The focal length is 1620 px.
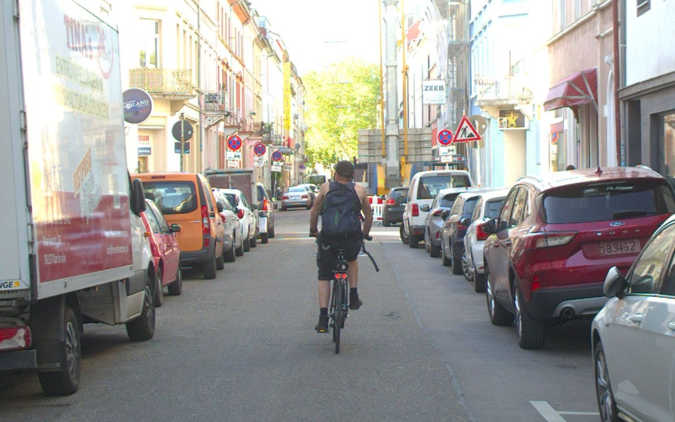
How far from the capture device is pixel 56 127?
1147cm

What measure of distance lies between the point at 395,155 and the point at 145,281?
179 ft

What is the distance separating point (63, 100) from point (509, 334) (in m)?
6.75

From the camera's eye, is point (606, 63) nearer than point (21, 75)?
No

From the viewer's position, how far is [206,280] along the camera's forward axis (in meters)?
26.4

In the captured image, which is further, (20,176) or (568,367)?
(568,367)

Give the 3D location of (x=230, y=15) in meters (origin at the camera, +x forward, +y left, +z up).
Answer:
(79.38, 5.22, 9.53)

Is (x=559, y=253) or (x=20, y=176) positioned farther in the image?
(x=559, y=253)

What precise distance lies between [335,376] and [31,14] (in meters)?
3.99

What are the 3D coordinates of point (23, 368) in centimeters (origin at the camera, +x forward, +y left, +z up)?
(1117, 216, -108)

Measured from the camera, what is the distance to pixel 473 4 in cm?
7452

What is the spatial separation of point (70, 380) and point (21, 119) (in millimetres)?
2320

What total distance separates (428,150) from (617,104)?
3512 centimetres

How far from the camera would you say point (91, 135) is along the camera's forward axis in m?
12.8

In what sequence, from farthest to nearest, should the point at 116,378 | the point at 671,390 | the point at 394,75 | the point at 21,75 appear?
the point at 394,75 → the point at 116,378 → the point at 21,75 → the point at 671,390

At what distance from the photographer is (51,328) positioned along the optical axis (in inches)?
474

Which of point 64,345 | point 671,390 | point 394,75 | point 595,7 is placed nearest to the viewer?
point 671,390

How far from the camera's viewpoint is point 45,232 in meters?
10.9

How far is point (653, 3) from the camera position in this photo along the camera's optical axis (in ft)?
99.7

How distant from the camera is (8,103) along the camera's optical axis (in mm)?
10839

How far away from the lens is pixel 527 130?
197 feet

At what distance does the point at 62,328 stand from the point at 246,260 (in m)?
20.2

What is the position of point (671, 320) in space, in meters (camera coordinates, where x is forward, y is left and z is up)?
(8.24, -1.71, -0.56)
